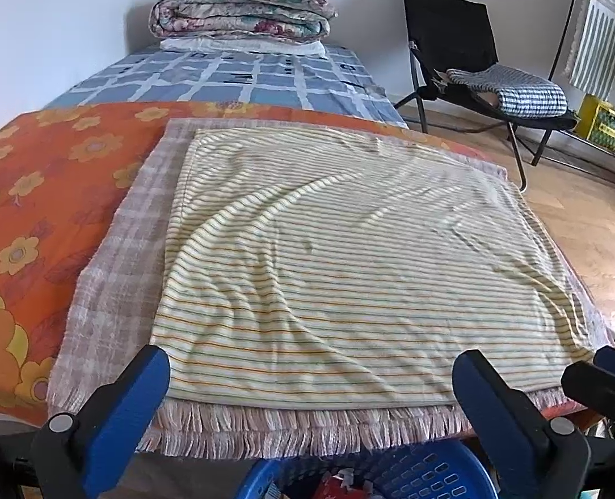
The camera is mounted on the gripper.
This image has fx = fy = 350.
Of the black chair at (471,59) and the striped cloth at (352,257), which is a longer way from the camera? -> the black chair
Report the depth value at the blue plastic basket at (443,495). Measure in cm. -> about 30.1 centimeters
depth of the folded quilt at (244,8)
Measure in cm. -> about 111.5 centimeters
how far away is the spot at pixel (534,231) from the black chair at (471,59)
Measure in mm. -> about 1334 millimeters
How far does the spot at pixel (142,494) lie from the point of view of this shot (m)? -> about 0.389 meters
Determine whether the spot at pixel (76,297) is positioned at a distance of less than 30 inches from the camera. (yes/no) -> yes
